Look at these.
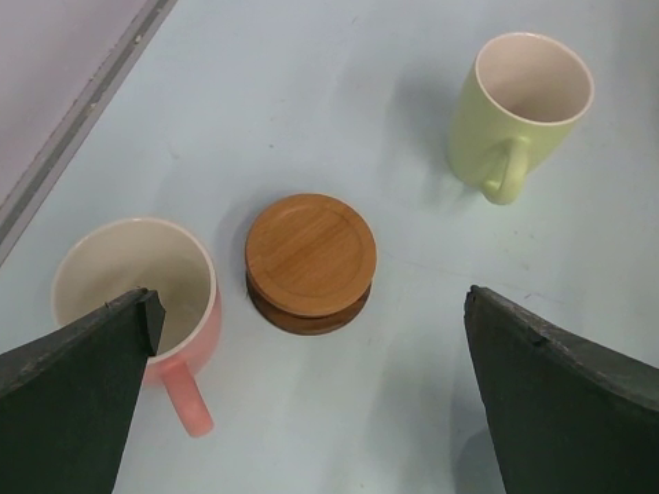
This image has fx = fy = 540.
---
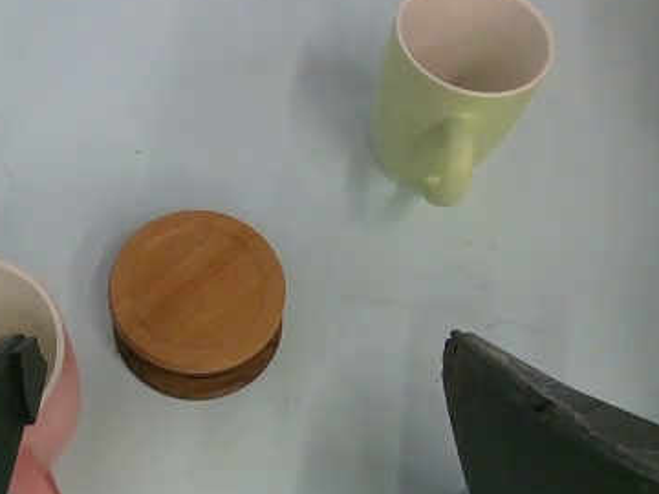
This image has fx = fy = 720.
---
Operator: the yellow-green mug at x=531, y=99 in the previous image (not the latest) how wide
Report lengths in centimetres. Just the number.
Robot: 7.7
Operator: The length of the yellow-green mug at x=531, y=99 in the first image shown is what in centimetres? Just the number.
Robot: 11.8
